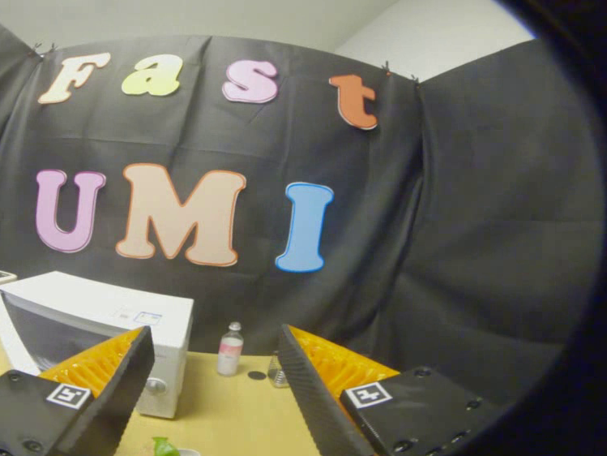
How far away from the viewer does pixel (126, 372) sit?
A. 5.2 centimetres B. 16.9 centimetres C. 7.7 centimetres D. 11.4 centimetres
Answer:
C. 7.7 centimetres
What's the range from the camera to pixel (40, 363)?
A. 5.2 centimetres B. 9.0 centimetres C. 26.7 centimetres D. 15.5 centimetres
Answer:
C. 26.7 centimetres
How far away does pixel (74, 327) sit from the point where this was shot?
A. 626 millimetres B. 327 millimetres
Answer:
B. 327 millimetres
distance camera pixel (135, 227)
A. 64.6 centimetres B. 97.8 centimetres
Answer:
A. 64.6 centimetres
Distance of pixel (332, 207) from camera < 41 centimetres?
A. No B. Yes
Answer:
A. No
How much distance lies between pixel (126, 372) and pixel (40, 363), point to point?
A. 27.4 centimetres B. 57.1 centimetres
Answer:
B. 57.1 centimetres
